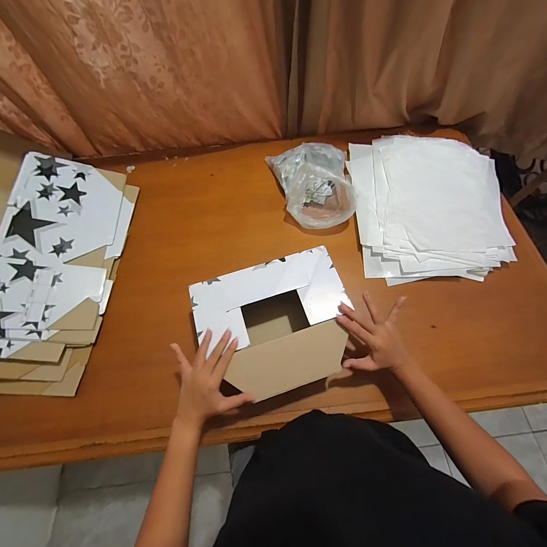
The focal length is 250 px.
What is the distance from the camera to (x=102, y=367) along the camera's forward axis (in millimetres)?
525

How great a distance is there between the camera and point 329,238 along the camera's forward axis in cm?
63.1

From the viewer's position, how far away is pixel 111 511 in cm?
100.9

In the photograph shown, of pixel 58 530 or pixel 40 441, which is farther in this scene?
pixel 58 530

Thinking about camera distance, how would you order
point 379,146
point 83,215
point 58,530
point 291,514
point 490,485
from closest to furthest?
1. point 490,485
2. point 291,514
3. point 83,215
4. point 379,146
5. point 58,530

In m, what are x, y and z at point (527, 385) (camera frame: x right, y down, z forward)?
(0.488, 0.215, 0.490)

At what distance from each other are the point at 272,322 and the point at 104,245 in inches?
17.39

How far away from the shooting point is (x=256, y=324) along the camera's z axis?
53.4 cm

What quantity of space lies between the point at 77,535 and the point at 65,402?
0.904 metres

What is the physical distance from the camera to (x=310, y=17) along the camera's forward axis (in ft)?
1.685

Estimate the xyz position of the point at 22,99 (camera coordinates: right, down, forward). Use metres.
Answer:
(-0.584, -0.405, 0.594)

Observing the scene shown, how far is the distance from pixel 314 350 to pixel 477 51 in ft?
2.488

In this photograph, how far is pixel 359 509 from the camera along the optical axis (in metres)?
0.402

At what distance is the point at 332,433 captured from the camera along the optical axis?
1.532ft

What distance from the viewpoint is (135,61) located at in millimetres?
513

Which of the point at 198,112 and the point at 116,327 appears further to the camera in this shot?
the point at 198,112

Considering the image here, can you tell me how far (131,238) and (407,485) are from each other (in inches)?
29.03

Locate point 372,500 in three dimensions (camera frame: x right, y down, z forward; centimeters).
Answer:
(15.7, 36.0, 40.3)

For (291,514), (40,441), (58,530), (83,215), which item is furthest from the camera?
(58,530)

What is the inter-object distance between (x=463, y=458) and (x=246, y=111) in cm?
81.6

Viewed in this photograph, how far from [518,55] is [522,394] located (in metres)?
0.745

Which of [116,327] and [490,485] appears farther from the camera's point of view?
[116,327]

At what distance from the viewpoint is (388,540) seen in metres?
0.371
